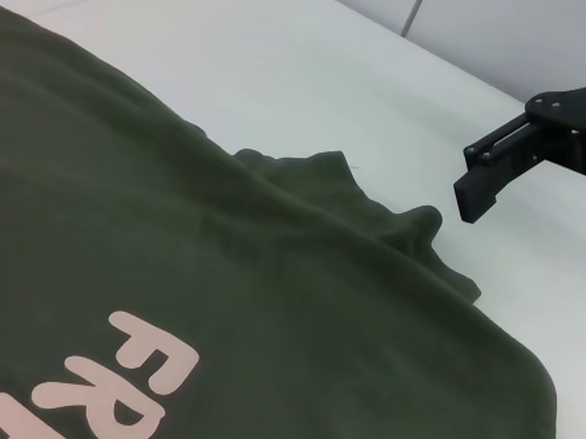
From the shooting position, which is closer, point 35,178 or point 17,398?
point 17,398

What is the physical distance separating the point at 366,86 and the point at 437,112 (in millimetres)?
68

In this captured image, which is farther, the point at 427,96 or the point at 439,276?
the point at 427,96

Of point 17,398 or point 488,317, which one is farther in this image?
point 488,317

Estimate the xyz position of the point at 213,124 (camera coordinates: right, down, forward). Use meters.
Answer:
(-0.054, -0.065, 0.551)

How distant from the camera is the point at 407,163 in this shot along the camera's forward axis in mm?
605

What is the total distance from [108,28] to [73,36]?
0.122 ft

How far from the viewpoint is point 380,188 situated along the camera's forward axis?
56.0 cm

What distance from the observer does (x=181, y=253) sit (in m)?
0.431

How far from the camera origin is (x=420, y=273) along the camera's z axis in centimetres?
46.0

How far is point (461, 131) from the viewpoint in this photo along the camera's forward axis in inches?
27.06

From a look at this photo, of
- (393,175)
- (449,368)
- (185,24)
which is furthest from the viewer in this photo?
(185,24)

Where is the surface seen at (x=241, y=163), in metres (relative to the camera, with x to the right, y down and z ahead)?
(-0.031, -0.034, 0.490)

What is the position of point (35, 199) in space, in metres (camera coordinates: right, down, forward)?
(-0.133, -0.010, 0.424)

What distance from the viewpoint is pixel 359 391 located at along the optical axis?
0.391 m

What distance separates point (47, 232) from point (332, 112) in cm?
28.6

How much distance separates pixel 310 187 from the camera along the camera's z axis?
1.695ft

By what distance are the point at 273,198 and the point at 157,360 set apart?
14.0 cm

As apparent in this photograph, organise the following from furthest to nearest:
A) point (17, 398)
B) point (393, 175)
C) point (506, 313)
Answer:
point (393, 175) → point (506, 313) → point (17, 398)

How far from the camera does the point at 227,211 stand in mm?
468

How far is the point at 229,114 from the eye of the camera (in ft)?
1.866

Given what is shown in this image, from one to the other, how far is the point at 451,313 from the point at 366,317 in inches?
1.99

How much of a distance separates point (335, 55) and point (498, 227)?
9.37 inches
